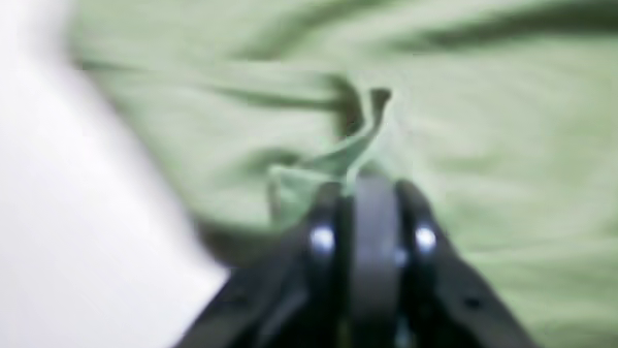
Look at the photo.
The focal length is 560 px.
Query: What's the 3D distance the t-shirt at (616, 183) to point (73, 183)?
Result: 10.2 in
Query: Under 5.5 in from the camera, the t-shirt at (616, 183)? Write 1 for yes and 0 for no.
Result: 0
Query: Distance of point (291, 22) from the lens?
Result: 11.3 in
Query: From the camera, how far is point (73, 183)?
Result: 11.0 in
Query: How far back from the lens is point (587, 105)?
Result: 10.9 in
